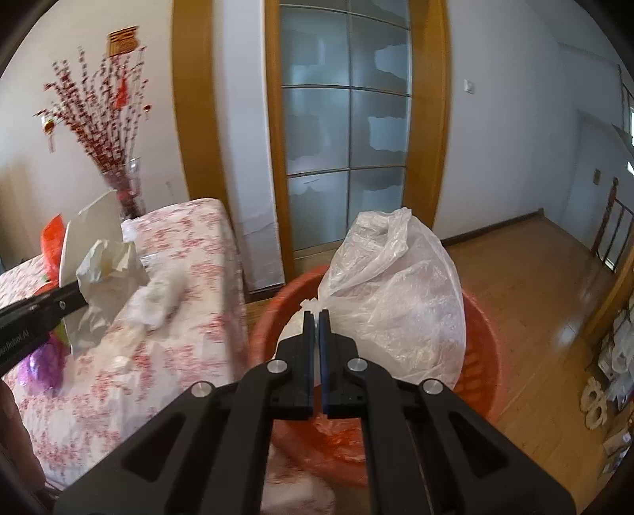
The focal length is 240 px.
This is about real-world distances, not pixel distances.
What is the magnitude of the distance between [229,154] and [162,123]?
314mm

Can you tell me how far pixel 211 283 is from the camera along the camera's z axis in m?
0.292

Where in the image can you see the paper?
[103, 273]

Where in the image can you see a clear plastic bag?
[396, 293]

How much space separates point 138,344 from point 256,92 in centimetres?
92.5

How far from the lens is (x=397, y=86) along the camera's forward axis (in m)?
1.194

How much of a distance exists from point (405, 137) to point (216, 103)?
48.23 inches

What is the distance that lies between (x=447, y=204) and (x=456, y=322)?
1667mm

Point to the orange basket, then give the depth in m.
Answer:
(484, 357), 0.217 m

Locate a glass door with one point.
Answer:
(345, 131)

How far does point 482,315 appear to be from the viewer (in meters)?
0.237

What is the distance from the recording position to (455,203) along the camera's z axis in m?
1.522

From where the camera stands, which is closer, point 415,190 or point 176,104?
point 176,104

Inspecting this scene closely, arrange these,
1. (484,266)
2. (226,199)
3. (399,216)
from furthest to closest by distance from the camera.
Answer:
(484,266) > (226,199) > (399,216)

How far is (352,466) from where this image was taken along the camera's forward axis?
0.425 feet

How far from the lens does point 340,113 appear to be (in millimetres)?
1202

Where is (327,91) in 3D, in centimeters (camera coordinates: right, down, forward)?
(6.3, -91.5, 110.1)

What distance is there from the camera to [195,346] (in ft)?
0.693

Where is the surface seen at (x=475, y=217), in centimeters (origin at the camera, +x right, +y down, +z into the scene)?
(135.2, -34.8, 171.6)

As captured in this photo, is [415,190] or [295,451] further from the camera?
[415,190]

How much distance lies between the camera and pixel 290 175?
4.332 ft
